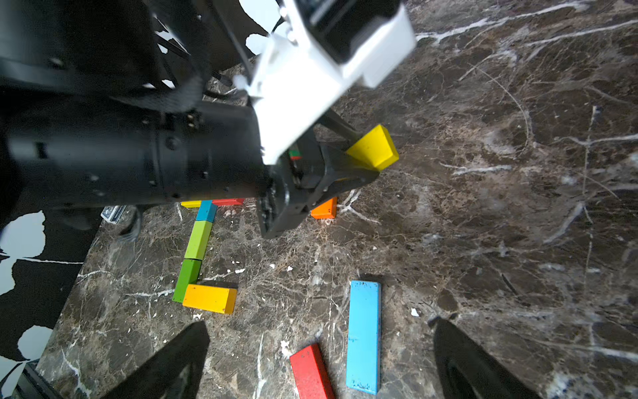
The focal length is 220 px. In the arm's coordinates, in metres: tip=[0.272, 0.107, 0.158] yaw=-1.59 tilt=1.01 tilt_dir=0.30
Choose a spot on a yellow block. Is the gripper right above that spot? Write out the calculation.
Yellow block: pixel (210, 298)
Where the gripper would land: (386, 329)
Offset right in the picture ≈ -0.233 m
Offset up in the picture ≈ 0.034 m
Picture right, in the arm's axes = (cos(yaw), sin(yaw)) = (cos(-1.59), sin(-1.59)) = (-0.019, -1.000)
Picture up, in the arm's axes = (-sin(yaw), cos(yaw)) = (1.000, -0.019)
Move = offset right · picture right + offset up · picture up = -0.233 · (-0.019, -1.000) + 0.034 · (1.000, -0.019) = (0.038, 0.232) m
Goal = tip + move = (0.272, 0.107) + (0.038, 0.232) = (0.310, 0.339) m
Distance to move = √(0.038² + 0.232²) = 0.235 m
Lined up (within 0.02 m)? 0.235 ≥ 0.02, so no
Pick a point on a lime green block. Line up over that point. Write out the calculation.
Lime green block: pixel (199, 238)
Where the gripper would land: (386, 329)
Offset right in the picture ≈ -0.283 m
Offset up in the picture ≈ 0.121 m
Picture right, in the arm's axes = (cos(yaw), sin(yaw)) = (cos(-1.59), sin(-1.59)) = (-0.019, -1.000)
Picture up, in the arm's axes = (-sin(yaw), cos(yaw)) = (1.000, -0.019)
Move = offset right · picture right + offset up · picture up = -0.283 · (-0.019, -1.000) + 0.121 · (1.000, -0.019) = (0.126, 0.281) m
Goal = tip + move = (0.272, 0.107) + (0.126, 0.281) = (0.398, 0.388) m
Distance to move = √(0.126² + 0.281²) = 0.308 m
Lined up before the move (within 0.02 m)? 0.308 ≥ 0.02, so no
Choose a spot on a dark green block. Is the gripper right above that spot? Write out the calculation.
Dark green block: pixel (186, 280)
Where the gripper would land: (386, 329)
Offset right in the picture ≈ -0.296 m
Offset up in the picture ≈ 0.060 m
Picture right, in the arm's axes = (cos(yaw), sin(yaw)) = (cos(-1.59), sin(-1.59)) = (-0.019, -1.000)
Picture up, in the arm's axes = (-sin(yaw), cos(yaw)) = (1.000, -0.019)
Move = offset right · picture right + offset up · picture up = -0.296 · (-0.019, -1.000) + 0.060 · (1.000, -0.019) = (0.066, 0.295) m
Goal = tip + move = (0.272, 0.107) + (0.066, 0.295) = (0.338, 0.402) m
Distance to move = √(0.066² + 0.295²) = 0.302 m
Lined up (within 0.02 m)? 0.302 ≥ 0.02, so no
